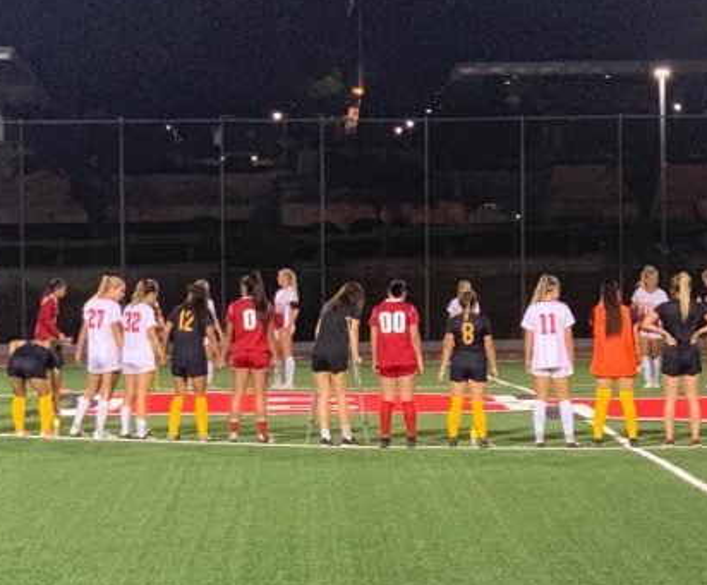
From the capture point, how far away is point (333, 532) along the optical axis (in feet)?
42.2

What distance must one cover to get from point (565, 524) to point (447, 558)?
1.82 meters

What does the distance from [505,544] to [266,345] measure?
8797 mm

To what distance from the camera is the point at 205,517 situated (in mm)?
13792

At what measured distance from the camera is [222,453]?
19.0 m

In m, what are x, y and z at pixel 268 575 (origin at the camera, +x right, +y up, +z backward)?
(-0.51, -1.69, -11.03)

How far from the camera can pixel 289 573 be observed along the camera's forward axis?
11073 millimetres

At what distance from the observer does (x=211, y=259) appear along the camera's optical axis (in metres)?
46.3

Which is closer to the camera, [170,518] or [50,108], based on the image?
[170,518]

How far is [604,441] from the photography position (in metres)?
19.8

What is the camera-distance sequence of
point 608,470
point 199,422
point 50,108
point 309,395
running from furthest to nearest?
point 50,108 > point 309,395 > point 199,422 > point 608,470

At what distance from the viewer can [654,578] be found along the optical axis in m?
10.7

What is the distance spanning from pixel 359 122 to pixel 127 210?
632 centimetres

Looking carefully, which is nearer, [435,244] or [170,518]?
[170,518]

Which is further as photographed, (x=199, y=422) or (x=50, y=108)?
(x=50, y=108)

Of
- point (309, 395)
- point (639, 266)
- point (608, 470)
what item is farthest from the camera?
point (639, 266)

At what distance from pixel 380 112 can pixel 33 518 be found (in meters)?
65.0

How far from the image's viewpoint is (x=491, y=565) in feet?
37.1

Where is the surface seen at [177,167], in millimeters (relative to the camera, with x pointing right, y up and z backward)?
(-4476, 3188, -47720)

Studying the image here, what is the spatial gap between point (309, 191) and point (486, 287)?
17.9 feet

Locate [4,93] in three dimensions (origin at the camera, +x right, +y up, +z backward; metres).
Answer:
(-14.65, 8.34, -79.22)

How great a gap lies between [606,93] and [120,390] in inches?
1982

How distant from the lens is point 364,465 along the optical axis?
17.6m
